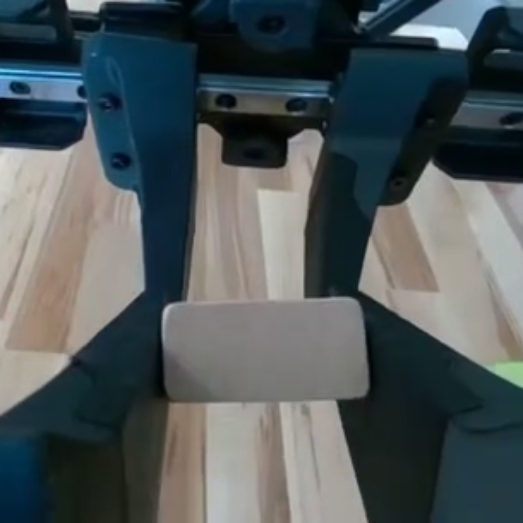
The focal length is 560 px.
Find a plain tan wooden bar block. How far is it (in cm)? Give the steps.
Position in the image: (264, 348)
Edge pixels: (164, 354), (366, 347)
Apparent size = √((366 − 164)² + (354 − 347)²) = 202 px
Physical size ≈ 3.1 cm
Distance from the camera = focal length × physical size / apparent size = 560 × 3.1 / 202 = 8.6 cm
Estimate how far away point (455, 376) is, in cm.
7.0
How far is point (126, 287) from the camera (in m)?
0.389
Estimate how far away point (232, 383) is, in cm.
8.5
